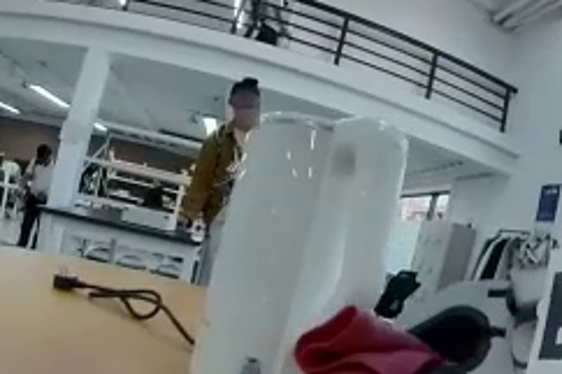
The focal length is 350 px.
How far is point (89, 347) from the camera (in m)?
0.334
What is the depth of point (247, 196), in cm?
30.4
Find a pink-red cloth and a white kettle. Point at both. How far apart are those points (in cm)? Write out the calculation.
Pink-red cloth: pixel (363, 351), depth: about 22.7 cm
White kettle: pixel (312, 210), depth: about 28.6 cm
Gap across the image: about 10.5 cm
Depth gap = 28.6 - 22.7 = 5.9 cm
Total distance = sqrt(gap across the image^2 + depth gap^2) = sqrt(10.5^2 + 5.9^2) = 12.0 cm
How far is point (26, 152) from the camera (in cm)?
537.0
